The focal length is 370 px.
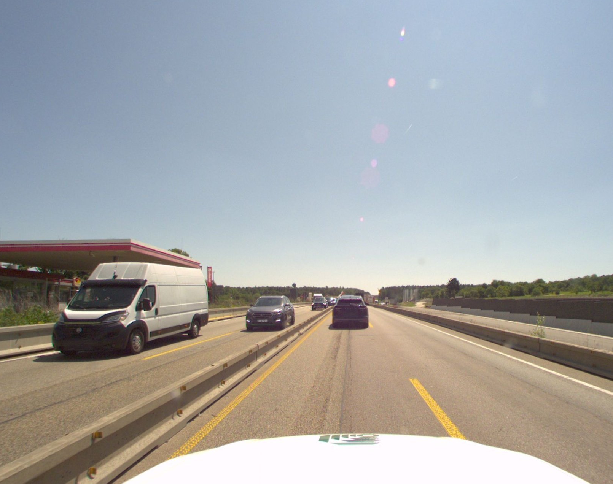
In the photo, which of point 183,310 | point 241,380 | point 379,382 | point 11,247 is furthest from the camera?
point 11,247

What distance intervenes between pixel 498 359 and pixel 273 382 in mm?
5656

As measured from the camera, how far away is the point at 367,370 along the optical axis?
7.23 meters

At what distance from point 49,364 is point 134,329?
80.3 inches

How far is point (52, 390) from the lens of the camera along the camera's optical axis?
21.3 ft

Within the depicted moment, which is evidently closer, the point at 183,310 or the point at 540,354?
the point at 540,354

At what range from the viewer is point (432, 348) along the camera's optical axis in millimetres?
10148

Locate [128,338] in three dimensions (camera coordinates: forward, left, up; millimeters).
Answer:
(10402, 4825, -2658)

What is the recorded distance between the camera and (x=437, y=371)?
22.7 feet

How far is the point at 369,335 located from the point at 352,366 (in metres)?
7.13

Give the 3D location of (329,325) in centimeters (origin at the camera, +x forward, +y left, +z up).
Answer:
(1952, -131, -448)

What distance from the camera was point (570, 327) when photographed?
55886mm

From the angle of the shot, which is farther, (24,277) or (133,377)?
(24,277)

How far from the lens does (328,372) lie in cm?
717

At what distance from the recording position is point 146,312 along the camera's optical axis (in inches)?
442

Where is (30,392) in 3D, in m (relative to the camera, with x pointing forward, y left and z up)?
(6.37, 4.55, -2.50)

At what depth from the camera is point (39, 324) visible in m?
11.5

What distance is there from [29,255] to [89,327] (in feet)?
84.3

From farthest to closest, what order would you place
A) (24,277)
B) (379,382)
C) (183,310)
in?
(24,277)
(183,310)
(379,382)

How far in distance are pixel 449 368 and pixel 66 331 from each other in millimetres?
10265

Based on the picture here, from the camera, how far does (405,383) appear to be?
6.05 m

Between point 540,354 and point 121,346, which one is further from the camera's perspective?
point 121,346

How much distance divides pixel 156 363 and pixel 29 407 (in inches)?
135
